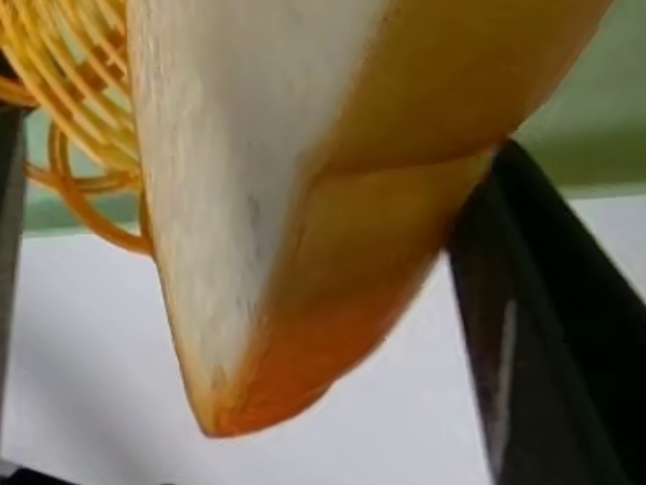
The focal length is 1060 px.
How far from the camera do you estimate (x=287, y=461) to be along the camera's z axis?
1.216ft

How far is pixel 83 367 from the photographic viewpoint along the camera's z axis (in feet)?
1.440

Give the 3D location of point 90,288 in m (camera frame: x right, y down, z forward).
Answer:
(-0.088, 0.017, 0.388)

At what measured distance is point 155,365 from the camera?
1.288 feet

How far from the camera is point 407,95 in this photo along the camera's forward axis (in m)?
0.091

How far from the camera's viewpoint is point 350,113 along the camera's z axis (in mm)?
92

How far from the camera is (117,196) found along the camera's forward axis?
0.245 meters

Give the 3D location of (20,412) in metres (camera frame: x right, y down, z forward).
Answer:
(-0.158, 0.089, 0.534)

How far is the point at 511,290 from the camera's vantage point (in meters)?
0.109

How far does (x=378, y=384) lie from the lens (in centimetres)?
30.4

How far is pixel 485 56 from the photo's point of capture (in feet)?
0.290
